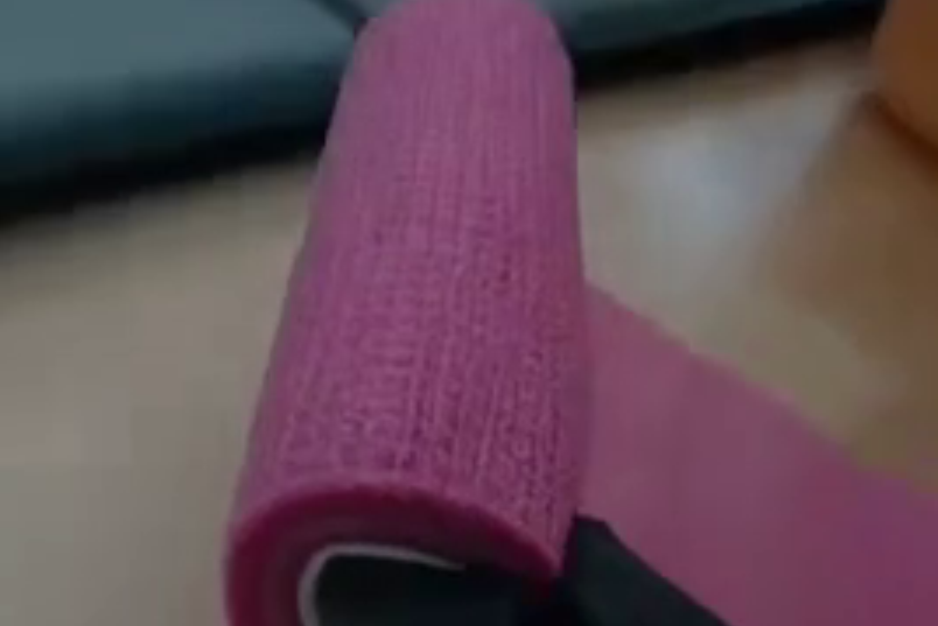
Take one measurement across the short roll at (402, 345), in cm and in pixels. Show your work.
True size ≈ 3.1 cm
Endpoints: (282, 315), (587, 392)
Apparent size = √((587 - 282)² + (392 - 315)²) = 315 px
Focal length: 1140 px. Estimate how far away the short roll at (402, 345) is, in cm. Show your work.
Distance from the camera = focal length · true size / apparent size = 1140 · 3.1 / 315 = 11.2 cm
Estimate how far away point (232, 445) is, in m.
0.20
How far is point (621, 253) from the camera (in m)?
0.28
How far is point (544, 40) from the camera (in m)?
0.16
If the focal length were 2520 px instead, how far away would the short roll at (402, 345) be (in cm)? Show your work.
Distance from the camera = focal length · true size / apparent size = 2520 · 3.1 / 315 = 24.8 cm
